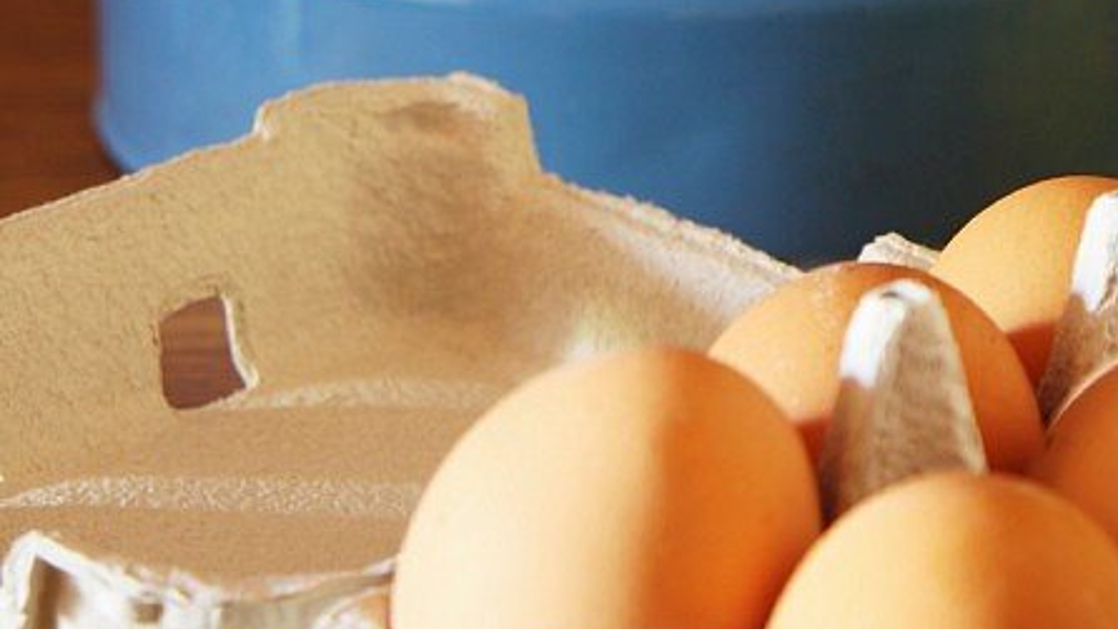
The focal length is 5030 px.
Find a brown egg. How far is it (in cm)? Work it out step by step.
Position in the image: (607, 519)
Edges: (392, 592), (805, 454)
Size in pixels = √((805 - 392)² + (592 - 454)²) = 435 px
Physical size ≈ 4.7 cm
Distance from the camera = focal length · physical size / size in pixels = 5030 · 4.7 / 435 = 54.3 cm
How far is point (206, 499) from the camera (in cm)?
64.5
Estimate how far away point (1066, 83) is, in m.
0.750
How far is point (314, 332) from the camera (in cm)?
68.1
